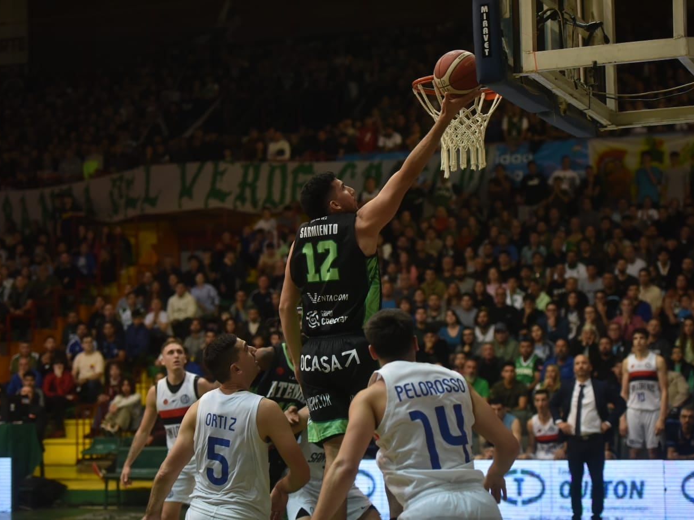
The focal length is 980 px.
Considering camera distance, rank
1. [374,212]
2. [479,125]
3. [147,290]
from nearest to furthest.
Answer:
[374,212]
[479,125]
[147,290]

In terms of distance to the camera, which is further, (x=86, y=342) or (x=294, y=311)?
(x=86, y=342)

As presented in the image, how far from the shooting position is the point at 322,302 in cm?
555

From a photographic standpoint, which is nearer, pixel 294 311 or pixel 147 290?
pixel 294 311

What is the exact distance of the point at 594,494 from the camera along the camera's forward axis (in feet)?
36.3

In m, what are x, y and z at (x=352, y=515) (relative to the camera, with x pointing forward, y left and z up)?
(5.87, -0.03, -1.53)

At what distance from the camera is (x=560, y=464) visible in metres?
11.6

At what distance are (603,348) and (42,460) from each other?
855 centimetres

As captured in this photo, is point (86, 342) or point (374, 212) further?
point (86, 342)

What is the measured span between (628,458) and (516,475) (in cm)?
159

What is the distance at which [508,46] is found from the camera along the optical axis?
238 inches

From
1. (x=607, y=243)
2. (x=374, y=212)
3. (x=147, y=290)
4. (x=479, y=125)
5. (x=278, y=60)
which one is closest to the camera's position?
(x=374, y=212)

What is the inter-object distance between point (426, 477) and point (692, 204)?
12.6m

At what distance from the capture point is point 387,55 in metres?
23.3

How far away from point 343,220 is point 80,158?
18654 mm

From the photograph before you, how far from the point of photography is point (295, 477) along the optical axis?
551 cm

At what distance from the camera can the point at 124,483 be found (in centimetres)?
922

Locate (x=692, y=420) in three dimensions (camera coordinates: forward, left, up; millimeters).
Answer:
(11840, -4149, -1935)

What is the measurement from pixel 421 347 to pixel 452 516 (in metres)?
9.55

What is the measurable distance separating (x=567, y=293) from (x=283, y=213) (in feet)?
22.5

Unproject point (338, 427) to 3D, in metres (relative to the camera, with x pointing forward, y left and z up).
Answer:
(5.37, 0.05, -0.91)

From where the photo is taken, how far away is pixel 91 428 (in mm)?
15801

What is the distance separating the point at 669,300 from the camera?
45.3ft
